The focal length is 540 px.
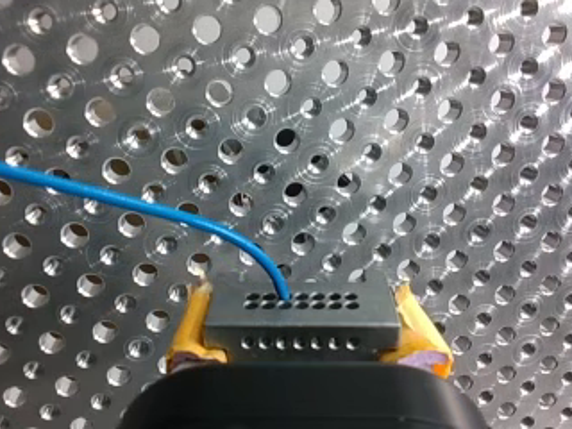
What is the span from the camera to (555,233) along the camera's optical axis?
21.9cm

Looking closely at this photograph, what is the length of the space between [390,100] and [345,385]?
0.135 m

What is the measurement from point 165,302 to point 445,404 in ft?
0.482

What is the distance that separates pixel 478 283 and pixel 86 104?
164mm

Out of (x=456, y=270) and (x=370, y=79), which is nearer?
(x=370, y=79)

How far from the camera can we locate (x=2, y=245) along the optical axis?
190mm

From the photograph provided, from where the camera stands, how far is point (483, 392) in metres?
0.244

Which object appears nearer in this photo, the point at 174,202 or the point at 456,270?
the point at 174,202

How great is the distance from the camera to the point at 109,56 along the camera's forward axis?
17.6cm

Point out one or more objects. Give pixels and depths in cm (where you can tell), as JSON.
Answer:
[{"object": "blue cable", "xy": [90, 190]}, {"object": "dark connector", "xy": [302, 313], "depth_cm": 11.4}, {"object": "perforated bench", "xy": [488, 134], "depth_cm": 20.1}]

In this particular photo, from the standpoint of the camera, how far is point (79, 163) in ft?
0.607

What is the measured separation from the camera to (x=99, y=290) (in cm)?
20.1

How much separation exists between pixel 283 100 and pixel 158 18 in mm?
48

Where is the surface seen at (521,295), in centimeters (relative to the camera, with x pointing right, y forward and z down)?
(9.9, 22.6, 3.4)

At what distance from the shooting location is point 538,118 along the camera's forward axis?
0.202m

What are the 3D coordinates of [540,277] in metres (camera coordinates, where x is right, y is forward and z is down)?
(0.106, 0.224, 0.027)

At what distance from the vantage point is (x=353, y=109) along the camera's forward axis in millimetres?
192
